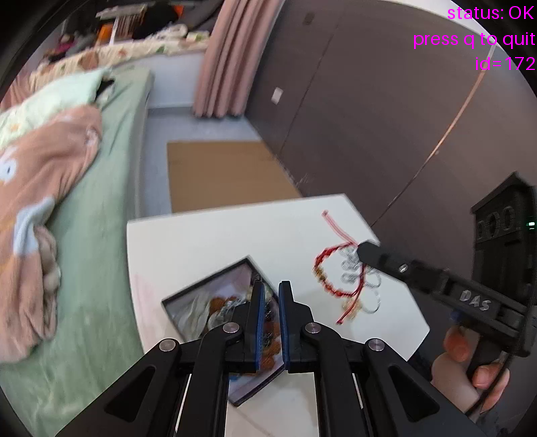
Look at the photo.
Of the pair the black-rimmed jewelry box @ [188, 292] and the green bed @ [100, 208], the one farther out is the green bed.
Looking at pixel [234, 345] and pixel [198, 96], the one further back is pixel [198, 96].
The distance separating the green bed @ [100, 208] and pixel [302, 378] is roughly 0.377 meters.
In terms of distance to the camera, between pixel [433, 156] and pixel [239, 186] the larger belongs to pixel [239, 186].
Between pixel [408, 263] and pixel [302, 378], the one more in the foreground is pixel [408, 263].
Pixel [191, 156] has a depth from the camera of 1.075 meters.
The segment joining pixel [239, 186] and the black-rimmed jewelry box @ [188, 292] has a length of 0.903 meters.
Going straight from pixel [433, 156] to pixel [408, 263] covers 0.631 meters.
